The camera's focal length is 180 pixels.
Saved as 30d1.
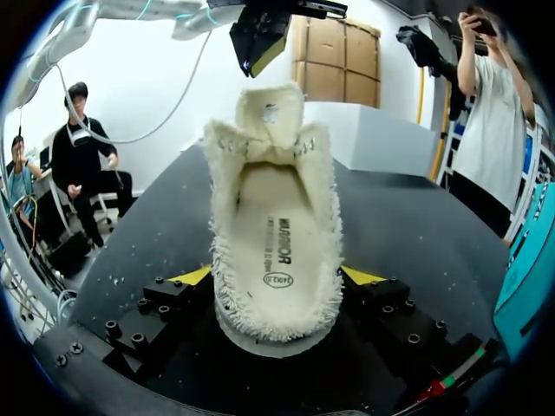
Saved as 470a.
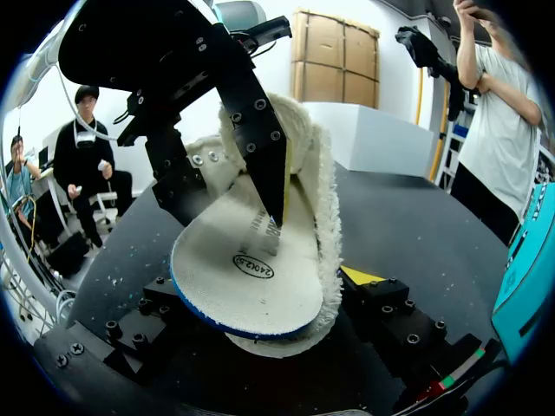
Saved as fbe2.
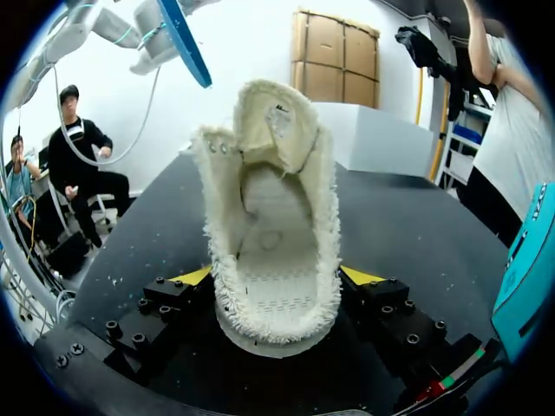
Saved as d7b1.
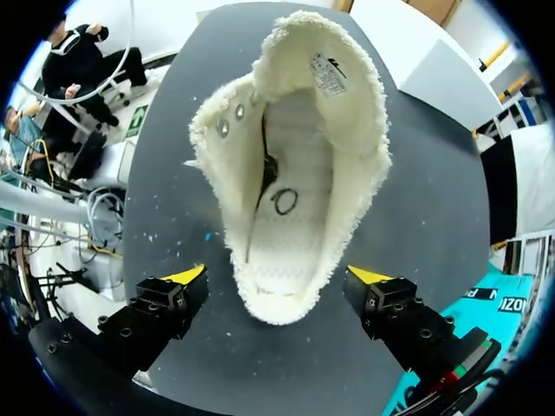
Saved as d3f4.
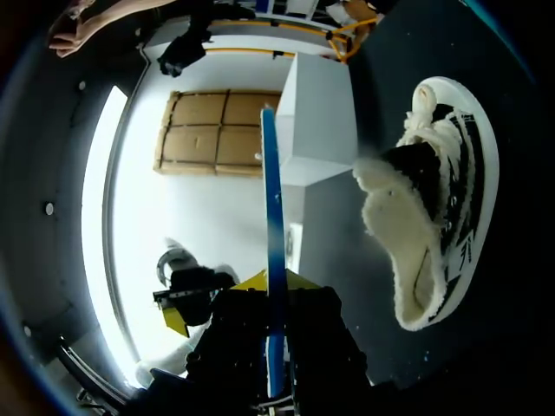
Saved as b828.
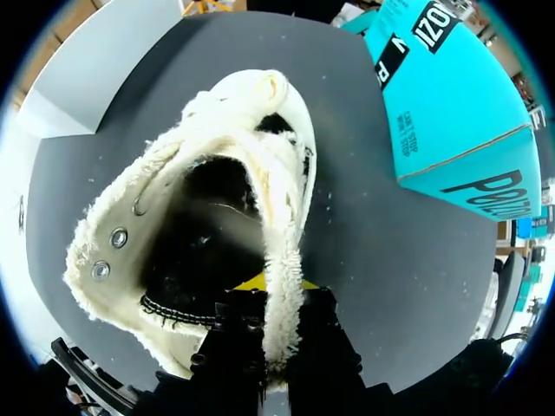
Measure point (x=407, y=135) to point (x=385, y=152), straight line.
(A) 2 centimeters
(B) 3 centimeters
B

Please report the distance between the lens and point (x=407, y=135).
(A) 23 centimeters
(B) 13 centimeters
B

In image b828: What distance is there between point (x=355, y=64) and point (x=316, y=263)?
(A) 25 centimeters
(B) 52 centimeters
A

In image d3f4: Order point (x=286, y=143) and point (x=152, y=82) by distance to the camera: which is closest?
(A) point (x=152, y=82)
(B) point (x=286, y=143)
B

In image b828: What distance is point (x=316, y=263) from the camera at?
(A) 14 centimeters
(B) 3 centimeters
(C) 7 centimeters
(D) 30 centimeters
A

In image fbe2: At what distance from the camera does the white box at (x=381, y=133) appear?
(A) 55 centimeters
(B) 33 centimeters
B

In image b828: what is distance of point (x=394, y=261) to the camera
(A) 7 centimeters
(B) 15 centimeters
B

